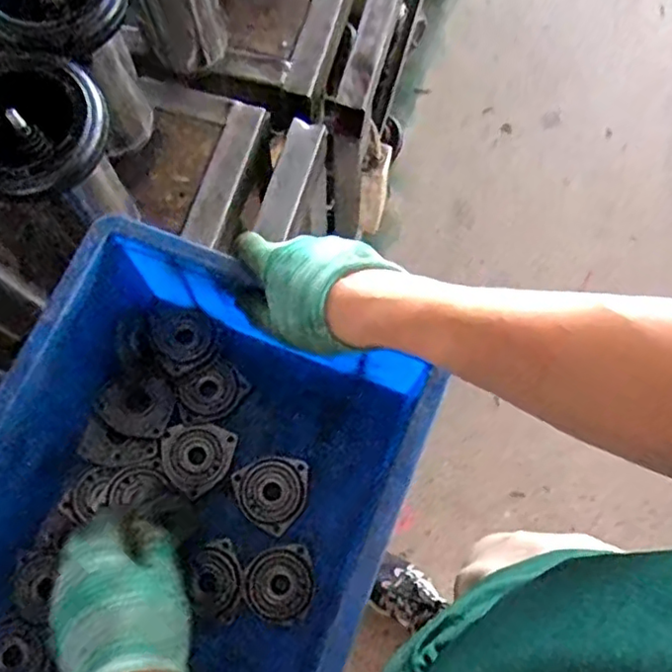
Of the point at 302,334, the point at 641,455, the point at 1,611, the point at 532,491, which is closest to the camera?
the point at 641,455

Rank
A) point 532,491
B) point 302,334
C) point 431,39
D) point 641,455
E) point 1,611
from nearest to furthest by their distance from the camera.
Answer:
point 641,455, point 302,334, point 1,611, point 532,491, point 431,39

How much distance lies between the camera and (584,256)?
1595 mm

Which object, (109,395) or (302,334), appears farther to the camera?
(109,395)

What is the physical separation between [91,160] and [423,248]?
1.007m

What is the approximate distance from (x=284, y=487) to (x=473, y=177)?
130.4 cm

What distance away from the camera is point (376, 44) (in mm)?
711

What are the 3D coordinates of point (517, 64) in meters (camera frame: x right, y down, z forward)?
(0.442, -0.662, 1.540)

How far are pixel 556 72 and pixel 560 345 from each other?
54.77 inches

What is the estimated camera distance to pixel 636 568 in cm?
30.5

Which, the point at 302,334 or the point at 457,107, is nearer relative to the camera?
the point at 302,334

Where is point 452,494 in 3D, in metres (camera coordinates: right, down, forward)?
(0.244, 0.334, 1.329)

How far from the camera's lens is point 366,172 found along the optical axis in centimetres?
81.4

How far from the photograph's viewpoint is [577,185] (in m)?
1.517

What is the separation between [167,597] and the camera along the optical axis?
41.4 centimetres

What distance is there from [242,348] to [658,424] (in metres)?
0.364

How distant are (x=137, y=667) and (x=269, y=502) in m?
0.196

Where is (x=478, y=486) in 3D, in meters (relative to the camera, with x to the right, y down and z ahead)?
(0.302, 0.319, 1.335)

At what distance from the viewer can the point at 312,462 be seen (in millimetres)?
569

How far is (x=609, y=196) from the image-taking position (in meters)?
1.559

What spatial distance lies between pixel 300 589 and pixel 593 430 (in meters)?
0.293

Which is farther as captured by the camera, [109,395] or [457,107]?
[457,107]

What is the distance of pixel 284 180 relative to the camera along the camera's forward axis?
0.673 meters
